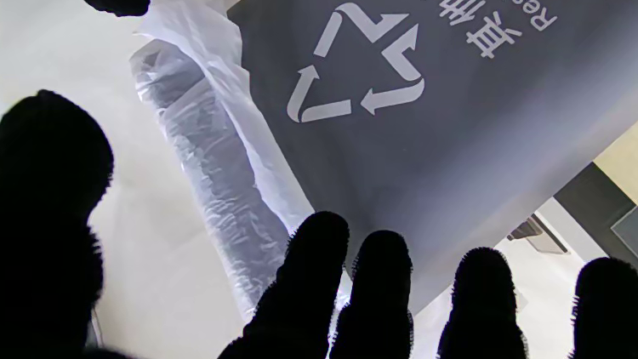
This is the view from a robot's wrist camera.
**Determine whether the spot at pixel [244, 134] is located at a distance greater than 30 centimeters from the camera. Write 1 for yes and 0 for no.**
0

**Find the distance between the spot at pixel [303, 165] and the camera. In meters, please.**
0.243 meters or so.

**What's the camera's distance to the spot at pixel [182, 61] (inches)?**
Estimated at 11.4 inches.

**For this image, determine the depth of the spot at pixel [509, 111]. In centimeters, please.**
Somewhere near 22.4 centimeters.

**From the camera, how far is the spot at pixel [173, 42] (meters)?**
0.279 meters or so.

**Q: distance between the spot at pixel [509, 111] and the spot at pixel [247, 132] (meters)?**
Estimated: 0.133 meters.

